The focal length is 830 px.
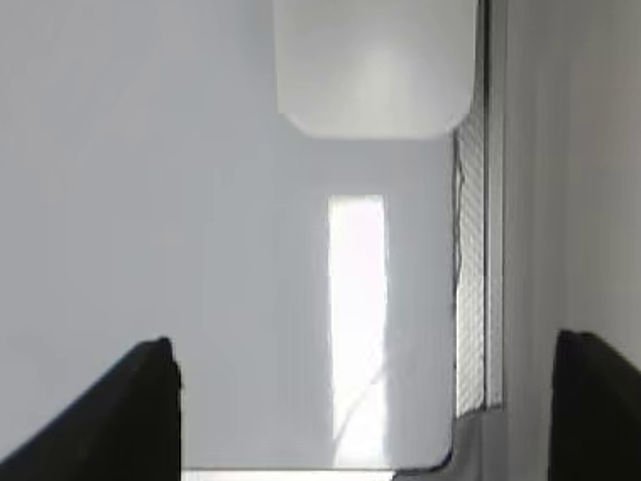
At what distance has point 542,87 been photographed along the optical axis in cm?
28.1

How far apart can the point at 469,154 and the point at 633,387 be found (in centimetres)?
18.8

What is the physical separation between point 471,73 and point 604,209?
0.243ft

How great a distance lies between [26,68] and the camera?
0.297m

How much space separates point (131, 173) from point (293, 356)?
0.290ft

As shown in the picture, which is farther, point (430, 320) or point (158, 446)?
point (430, 320)

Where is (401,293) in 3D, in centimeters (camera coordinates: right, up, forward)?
(2.9, -1.9, 29.8)

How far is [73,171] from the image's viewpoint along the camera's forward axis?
304 millimetres

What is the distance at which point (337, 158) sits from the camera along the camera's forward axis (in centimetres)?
28.9

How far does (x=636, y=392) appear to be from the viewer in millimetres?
98

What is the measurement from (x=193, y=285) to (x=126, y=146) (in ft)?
0.182

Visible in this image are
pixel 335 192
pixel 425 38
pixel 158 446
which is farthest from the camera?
pixel 335 192

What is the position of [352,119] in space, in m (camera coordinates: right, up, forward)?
(0.010, 0.039, 0.266)

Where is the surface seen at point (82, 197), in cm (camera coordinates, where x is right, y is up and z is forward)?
(-8.6, 1.6, 30.5)

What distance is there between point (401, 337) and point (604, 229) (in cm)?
8.2

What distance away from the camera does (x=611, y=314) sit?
0.297 m

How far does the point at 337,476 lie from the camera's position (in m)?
0.315

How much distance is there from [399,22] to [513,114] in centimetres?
5.6

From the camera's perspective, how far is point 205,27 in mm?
285

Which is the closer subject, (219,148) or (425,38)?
(425,38)

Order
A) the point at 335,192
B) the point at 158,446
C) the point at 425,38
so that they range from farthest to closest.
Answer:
the point at 335,192
the point at 425,38
the point at 158,446

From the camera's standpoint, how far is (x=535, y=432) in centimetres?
31.1

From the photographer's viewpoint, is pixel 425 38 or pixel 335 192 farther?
pixel 335 192
